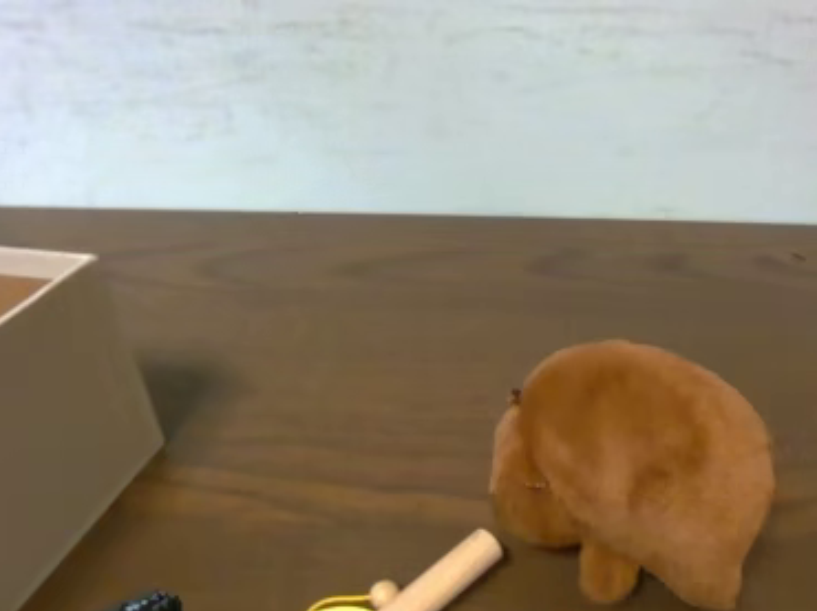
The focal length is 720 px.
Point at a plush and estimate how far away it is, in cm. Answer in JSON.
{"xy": [634, 464], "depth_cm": 24.5}
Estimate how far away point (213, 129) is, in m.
0.562
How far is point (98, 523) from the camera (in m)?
0.311
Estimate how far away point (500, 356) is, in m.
0.419
